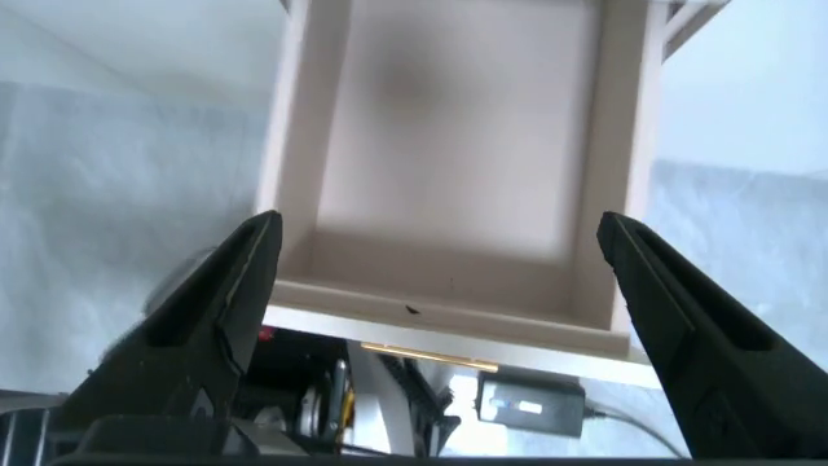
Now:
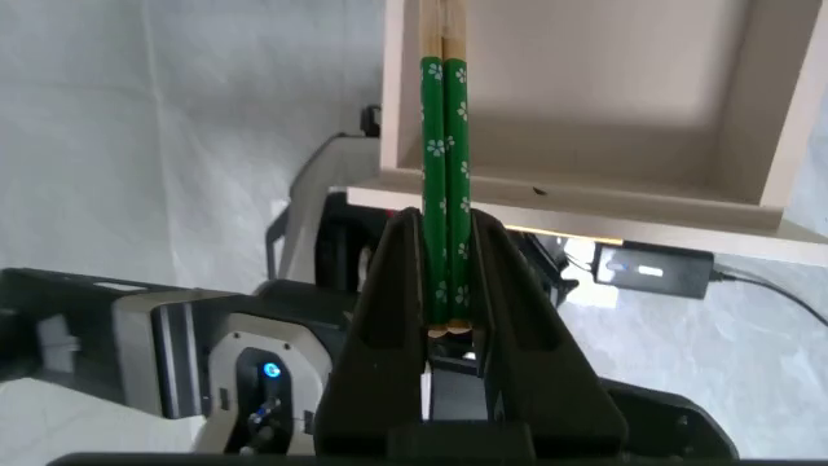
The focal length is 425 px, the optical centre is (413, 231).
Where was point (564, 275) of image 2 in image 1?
[447, 412]
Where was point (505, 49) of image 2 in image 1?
[387, 179]
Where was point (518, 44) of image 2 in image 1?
[399, 176]
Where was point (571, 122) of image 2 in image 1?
[447, 250]
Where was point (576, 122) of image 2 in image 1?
[451, 250]
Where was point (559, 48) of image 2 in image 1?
[436, 183]
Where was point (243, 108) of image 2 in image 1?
[113, 215]
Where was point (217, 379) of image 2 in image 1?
out of view
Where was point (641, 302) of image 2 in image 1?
[524, 442]
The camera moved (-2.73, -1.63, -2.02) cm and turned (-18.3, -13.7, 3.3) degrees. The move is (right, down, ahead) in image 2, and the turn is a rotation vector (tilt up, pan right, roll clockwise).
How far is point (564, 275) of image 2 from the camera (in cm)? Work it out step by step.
Same point in image 1: (447, 412)
Lens distortion: small
With the camera's turn undone = (447, 412) rotated by (18.3, 13.7, -3.3) degrees = (554, 266)
Parallax in x = 554 − 564 = -10 px
Pixels from centre = 554 − 413 = 141 px
Depth = (focal length × move right − pixels from centre × move ahead) ÷ parallax = (425 × (-2.73) − 141 × (-2.02)) ÷ (-10) = (-1160.25 − (-284.82)) ÷ (-10) = -875.43 ÷ (-10) = 87.5 cm
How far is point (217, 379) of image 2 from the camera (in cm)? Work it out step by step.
Same point in image 1: out of view, so can't triangulate
Depth ≈ 35.4 cm
